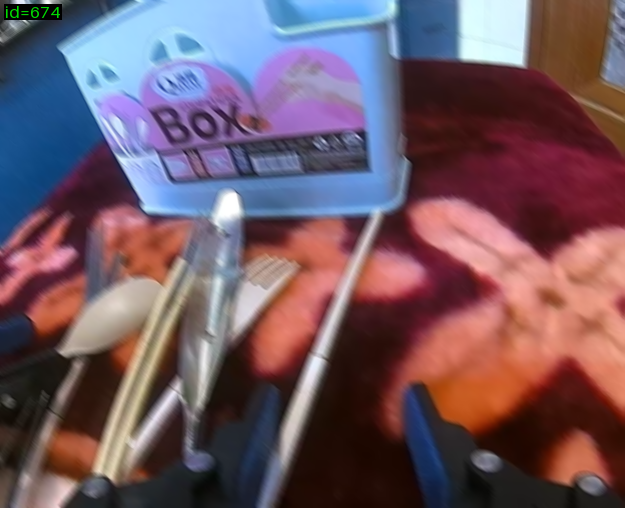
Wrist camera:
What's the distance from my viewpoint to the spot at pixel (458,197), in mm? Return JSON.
{"estimate_mm": 196}
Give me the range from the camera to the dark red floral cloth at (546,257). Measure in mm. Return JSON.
{"estimate_mm": 153}
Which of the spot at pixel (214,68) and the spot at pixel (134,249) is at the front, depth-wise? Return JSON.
{"estimate": "spot at pixel (214,68)"}
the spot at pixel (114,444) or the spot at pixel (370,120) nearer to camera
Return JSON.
{"estimate": "spot at pixel (114,444)"}
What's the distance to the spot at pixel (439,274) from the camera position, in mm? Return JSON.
{"estimate_mm": 155}
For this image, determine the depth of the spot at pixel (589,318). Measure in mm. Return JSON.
{"estimate_mm": 122}
